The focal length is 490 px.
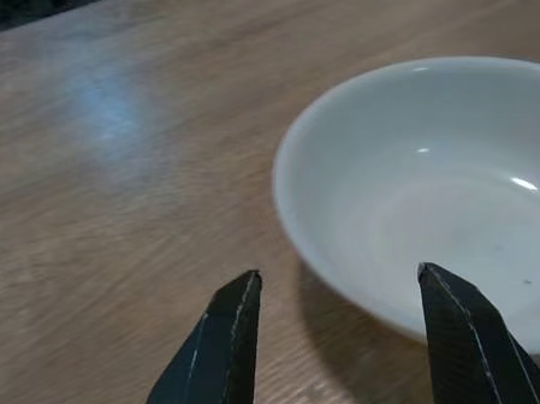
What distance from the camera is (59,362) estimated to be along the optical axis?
185mm

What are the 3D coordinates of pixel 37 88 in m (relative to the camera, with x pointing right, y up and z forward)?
(-0.153, 0.075, 0.337)

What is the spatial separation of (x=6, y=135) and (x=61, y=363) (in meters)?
0.172

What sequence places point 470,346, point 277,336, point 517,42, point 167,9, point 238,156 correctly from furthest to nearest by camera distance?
point 167,9, point 517,42, point 238,156, point 277,336, point 470,346

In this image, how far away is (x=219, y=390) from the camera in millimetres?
67

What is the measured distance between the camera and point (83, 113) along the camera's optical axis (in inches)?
12.14

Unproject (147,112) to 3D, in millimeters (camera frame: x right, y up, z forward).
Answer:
(-73, 53, 300)

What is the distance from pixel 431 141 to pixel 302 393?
0.412ft

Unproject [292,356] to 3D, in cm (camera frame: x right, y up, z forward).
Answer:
(0.8, -5.5, 17.1)

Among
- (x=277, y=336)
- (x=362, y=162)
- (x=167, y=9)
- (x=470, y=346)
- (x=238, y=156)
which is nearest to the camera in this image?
(x=470, y=346)

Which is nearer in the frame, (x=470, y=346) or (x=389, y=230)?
(x=470, y=346)

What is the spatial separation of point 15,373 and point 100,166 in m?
0.117

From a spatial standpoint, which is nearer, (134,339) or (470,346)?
(470,346)

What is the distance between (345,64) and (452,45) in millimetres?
71

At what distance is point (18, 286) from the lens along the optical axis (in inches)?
8.42

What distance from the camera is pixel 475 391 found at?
0.072 metres

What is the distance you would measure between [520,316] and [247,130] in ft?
0.550

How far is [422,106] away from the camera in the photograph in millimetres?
220

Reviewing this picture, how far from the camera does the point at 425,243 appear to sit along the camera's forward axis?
191 millimetres

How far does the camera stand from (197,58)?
34.0 centimetres

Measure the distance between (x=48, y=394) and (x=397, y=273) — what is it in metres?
0.134

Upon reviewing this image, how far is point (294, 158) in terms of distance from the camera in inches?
7.53

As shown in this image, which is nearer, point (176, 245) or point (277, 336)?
point (277, 336)
